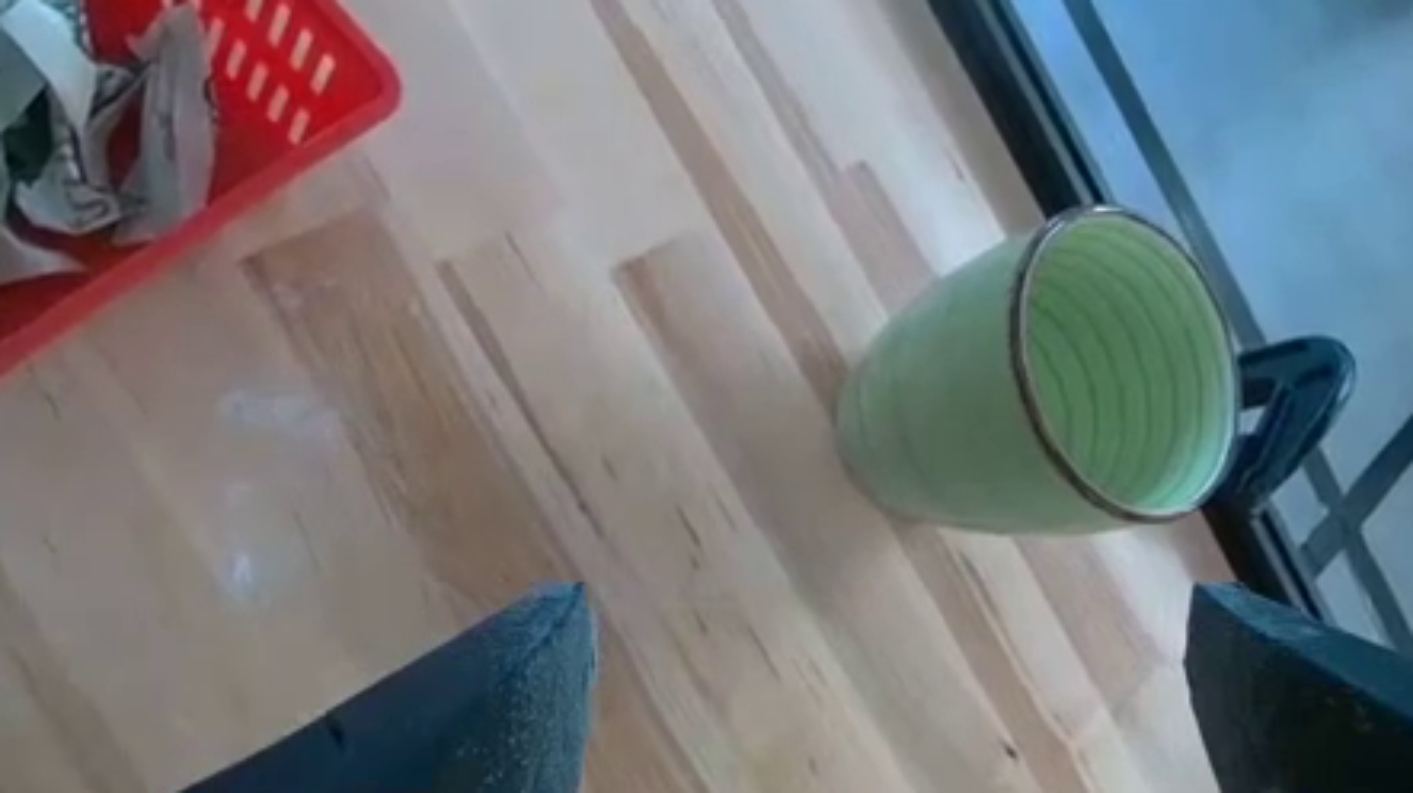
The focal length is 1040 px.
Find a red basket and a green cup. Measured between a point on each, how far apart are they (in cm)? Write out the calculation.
Red basket: pixel (302, 75), depth: about 24.8 cm
Green cup: pixel (1021, 452), depth: about 26.2 cm
Gap across the image: about 19.7 cm
Depth gap = 26.2 - 24.8 = 1.4 cm
Straight-line distance = sqrt(gap across the image^2 + depth gap^2) = sqrt(19.7^2 + 1.4^2) = 19.7 cm
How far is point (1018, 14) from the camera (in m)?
0.409
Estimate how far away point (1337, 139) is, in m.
2.274
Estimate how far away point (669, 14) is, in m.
0.348
